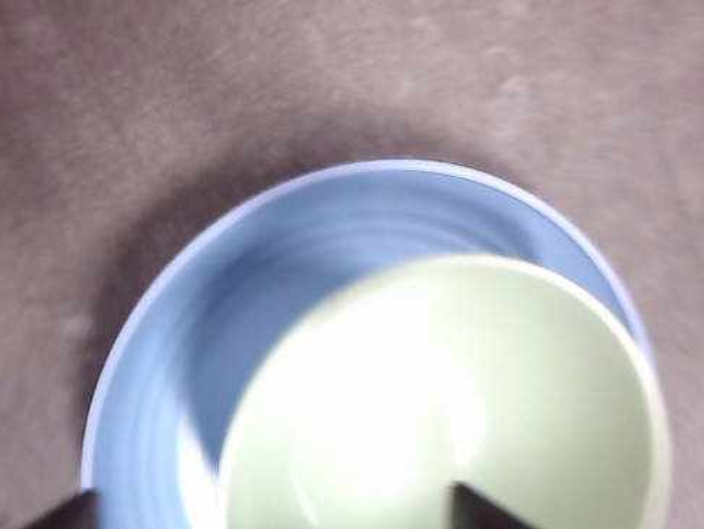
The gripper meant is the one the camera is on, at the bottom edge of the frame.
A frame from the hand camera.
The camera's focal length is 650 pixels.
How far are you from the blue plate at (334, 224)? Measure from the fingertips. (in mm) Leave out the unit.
117

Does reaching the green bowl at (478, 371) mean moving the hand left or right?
right

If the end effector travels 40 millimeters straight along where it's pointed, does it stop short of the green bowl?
yes

